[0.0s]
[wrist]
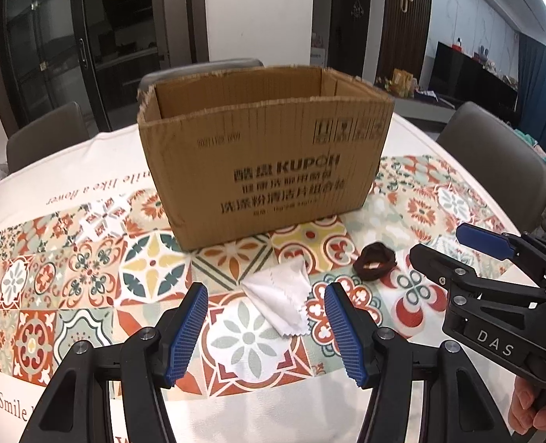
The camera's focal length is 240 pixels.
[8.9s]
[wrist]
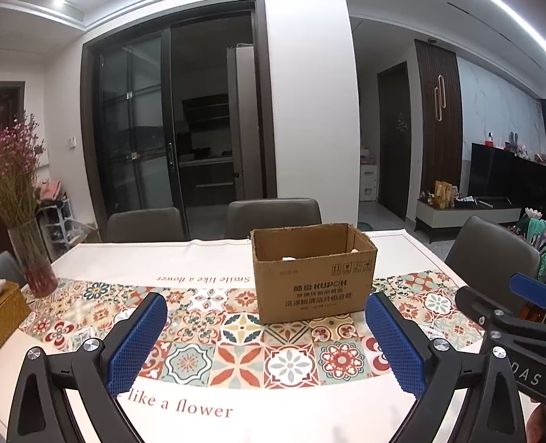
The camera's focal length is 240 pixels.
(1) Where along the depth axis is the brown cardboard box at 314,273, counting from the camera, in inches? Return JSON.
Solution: {"value_in": 16.5}
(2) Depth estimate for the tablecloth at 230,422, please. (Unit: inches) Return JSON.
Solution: {"value_in": 10.1}
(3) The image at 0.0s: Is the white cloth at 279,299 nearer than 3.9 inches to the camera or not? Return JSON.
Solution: {"value": false}
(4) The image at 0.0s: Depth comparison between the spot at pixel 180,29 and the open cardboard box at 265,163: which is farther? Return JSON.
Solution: {"value": "spot at pixel 180,29"}
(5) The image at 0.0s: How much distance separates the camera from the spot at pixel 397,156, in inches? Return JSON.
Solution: {"value_in": 16.1}
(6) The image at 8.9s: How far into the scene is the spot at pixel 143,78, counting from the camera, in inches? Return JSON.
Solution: {"value_in": 56.0}
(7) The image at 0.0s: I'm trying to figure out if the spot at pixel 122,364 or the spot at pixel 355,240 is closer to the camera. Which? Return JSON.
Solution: {"value": "spot at pixel 122,364"}
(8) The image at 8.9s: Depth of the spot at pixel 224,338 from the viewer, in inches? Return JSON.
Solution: {"value_in": 16.7}
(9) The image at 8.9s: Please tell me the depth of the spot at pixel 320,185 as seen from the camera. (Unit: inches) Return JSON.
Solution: {"value_in": 64.7}
